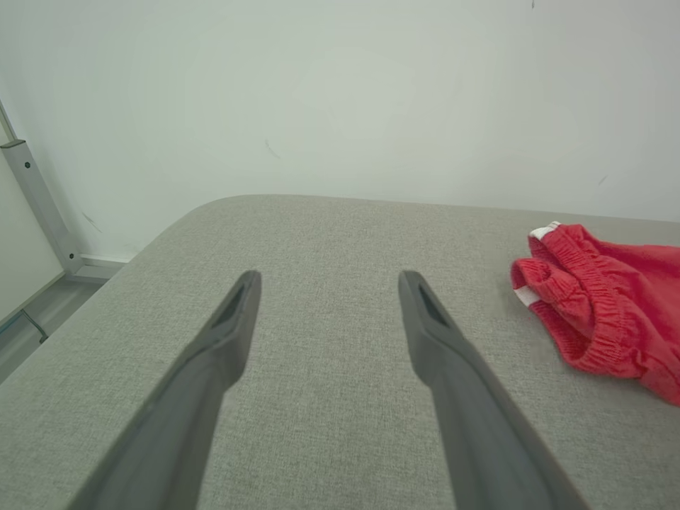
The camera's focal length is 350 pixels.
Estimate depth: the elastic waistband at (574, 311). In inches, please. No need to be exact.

9 in

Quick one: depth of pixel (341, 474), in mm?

179 mm

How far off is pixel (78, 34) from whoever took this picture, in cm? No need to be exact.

51 cm

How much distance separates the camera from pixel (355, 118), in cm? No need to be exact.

54 cm

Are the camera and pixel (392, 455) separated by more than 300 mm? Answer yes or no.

no

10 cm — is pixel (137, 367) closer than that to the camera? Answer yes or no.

no

